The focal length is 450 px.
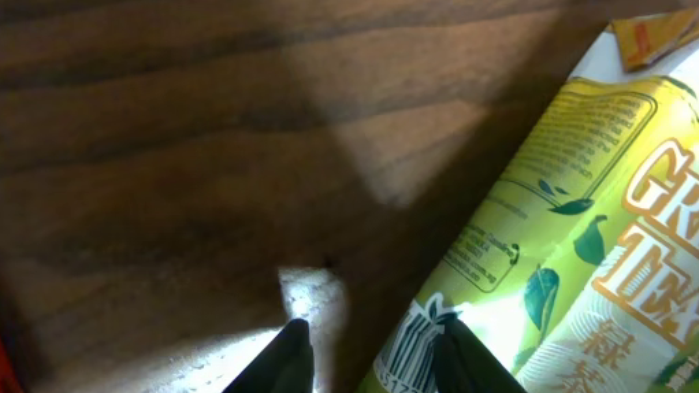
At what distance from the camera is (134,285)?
0.290 ft

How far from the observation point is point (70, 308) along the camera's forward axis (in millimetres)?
85

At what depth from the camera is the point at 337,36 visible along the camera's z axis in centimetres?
8.9

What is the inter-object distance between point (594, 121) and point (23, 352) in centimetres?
12.3

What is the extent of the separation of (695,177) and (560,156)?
1.07 inches

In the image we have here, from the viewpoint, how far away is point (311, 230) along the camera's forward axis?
0.099 m

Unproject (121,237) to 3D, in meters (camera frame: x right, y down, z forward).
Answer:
(-0.043, 0.008, 0.085)

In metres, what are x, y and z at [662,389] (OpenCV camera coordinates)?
(0.070, 0.043, 0.096)

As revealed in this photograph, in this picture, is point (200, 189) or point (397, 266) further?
point (397, 266)

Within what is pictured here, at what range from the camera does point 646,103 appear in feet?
0.291

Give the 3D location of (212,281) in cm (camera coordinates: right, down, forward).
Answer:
(-2.8, 1.8, 9.4)

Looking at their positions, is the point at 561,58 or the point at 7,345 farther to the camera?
the point at 561,58

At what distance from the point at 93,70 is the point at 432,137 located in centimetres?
6.9

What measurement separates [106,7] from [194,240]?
44mm

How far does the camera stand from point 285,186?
0.309 ft

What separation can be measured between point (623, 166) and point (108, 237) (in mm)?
103

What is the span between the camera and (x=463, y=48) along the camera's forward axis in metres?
0.100

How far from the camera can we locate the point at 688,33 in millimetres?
91

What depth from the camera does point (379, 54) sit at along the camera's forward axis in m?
0.093

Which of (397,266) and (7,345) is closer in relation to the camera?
(7,345)

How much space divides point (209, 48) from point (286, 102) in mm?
17
